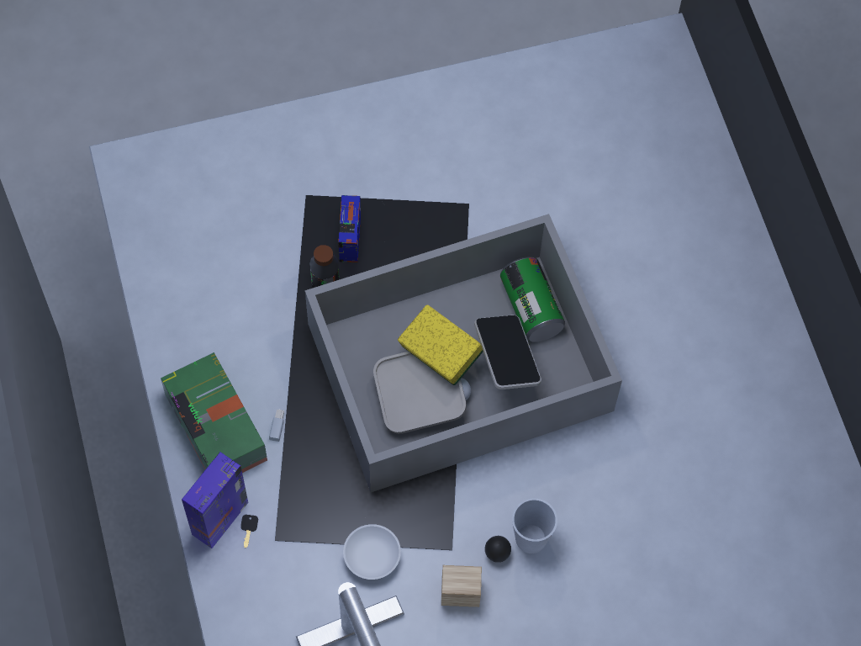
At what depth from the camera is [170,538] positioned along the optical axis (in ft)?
11.901

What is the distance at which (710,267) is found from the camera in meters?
3.102

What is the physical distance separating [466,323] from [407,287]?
111 mm

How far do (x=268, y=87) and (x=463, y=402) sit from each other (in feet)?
4.378

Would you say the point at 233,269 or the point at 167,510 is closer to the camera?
the point at 233,269

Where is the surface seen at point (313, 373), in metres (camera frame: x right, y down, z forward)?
(-0.183, 0.078, 3.009)

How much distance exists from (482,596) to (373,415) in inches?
13.07

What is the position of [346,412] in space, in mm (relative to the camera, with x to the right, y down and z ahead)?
(-126, 135, 2899)

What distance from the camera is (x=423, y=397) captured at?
2.955 meters

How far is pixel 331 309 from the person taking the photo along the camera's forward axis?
118.13 inches

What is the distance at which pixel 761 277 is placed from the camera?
309.5cm

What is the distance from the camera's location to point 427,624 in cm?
284.3

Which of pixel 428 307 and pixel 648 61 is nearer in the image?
pixel 428 307

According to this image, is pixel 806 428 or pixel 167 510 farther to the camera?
pixel 167 510

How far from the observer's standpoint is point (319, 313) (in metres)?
2.921

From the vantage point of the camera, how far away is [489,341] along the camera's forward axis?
115.61 inches

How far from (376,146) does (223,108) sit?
92.4cm
